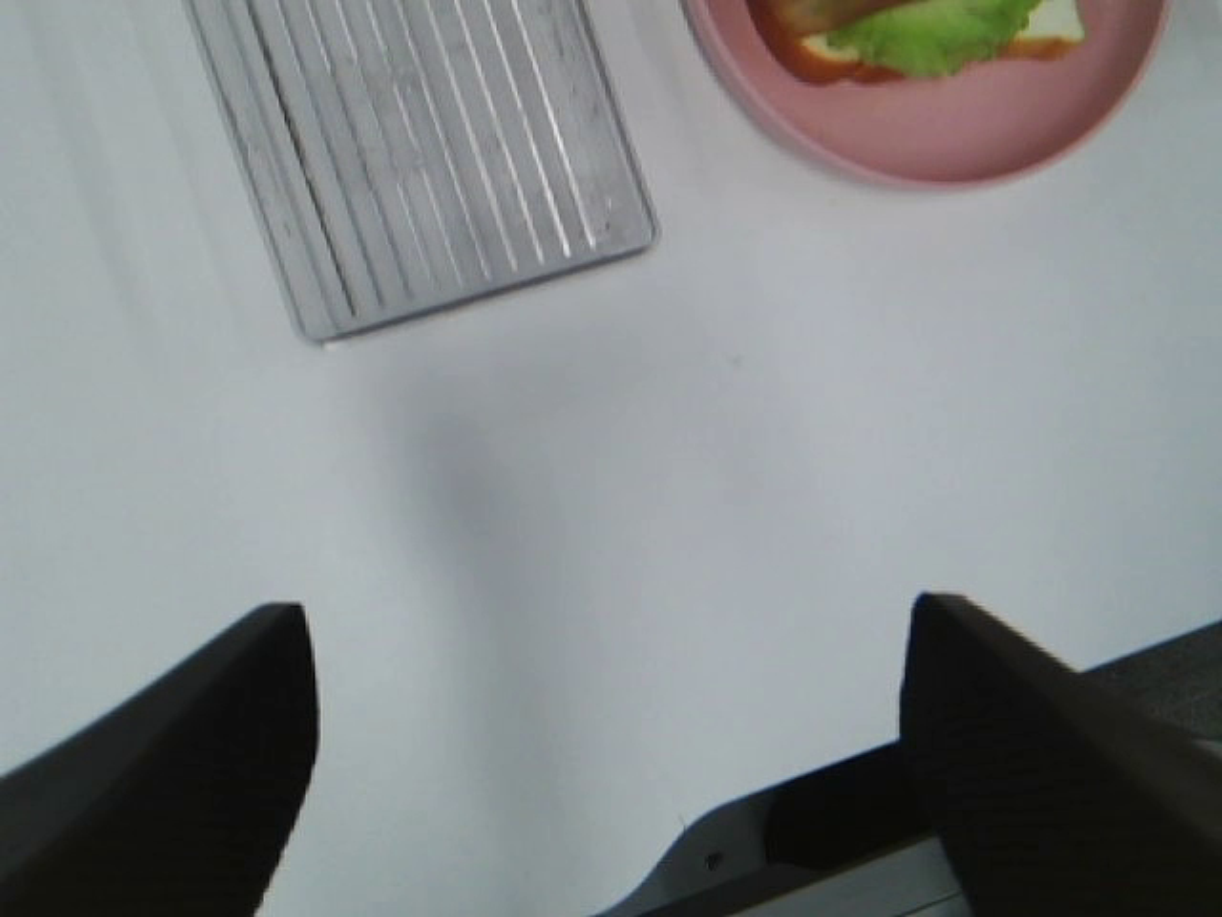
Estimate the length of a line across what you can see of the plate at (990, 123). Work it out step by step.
True size ≈ 16.1 cm
Edge pixels: (732, 92), (1127, 92)
Apparent size = 1127 − 732 = 395 px
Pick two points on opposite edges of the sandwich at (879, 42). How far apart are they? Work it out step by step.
True size ≈ 13.1 cm
Edge pixels: (766, 42), (1079, 42)
Apparent size = 1079 − 766 = 313 px
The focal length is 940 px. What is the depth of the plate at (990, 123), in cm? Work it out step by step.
Distance = focal length × true size / apparent size = 940 × 16.1 / 395 = 38.3 cm
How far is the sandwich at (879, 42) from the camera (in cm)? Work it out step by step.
Distance = focal length × true size / apparent size = 940 × 13.1 / 313 = 39.3 cm
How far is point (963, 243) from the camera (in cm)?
40.9
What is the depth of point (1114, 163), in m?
0.421
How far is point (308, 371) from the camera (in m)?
0.367
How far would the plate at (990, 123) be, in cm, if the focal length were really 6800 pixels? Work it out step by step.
Distance = focal length × true size / apparent size = 6800 × 16.1 / 395 = 277.2 cm
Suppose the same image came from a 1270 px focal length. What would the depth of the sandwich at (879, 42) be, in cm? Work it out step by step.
Distance = focal length × true size / apparent size = 1270 × 13.1 / 313 = 53.2 cm
